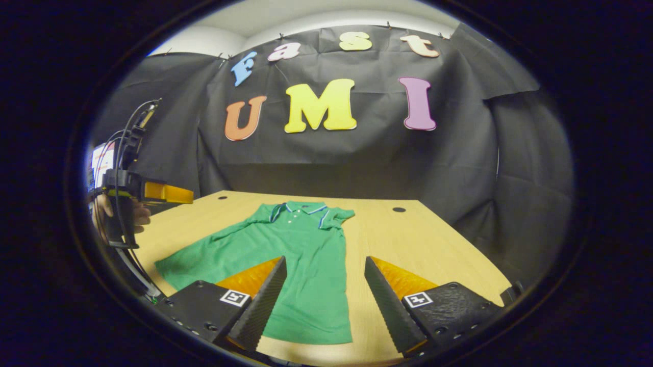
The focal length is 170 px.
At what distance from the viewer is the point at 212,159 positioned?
2.851ft

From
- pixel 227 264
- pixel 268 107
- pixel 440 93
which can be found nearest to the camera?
pixel 227 264

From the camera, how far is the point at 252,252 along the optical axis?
33.2 centimetres

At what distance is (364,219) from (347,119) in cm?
49.7

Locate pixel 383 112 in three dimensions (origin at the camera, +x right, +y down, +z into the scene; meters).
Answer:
(0.249, -0.379, 0.620)

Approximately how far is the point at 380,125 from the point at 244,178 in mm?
778

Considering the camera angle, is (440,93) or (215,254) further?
(440,93)

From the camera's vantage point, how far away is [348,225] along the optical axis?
493mm

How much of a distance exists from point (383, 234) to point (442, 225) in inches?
8.80

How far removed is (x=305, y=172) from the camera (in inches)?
30.15

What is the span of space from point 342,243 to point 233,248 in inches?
10.89

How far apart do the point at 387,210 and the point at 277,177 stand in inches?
21.75

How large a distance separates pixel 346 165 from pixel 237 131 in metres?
0.678

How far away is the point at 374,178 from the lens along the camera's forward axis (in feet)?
2.356

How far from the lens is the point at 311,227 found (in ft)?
1.556

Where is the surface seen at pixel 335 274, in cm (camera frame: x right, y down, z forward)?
(1.7, 19.3, 28.0)

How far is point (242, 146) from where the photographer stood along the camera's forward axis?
81.3 cm

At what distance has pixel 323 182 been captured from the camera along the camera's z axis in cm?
77.1

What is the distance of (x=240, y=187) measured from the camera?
2.876 feet

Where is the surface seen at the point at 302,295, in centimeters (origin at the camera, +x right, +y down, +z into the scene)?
(-4.3, 21.1, 22.4)

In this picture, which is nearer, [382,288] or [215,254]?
[382,288]

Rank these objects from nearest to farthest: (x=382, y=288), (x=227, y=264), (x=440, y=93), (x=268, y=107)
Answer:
(x=382, y=288) < (x=227, y=264) < (x=440, y=93) < (x=268, y=107)
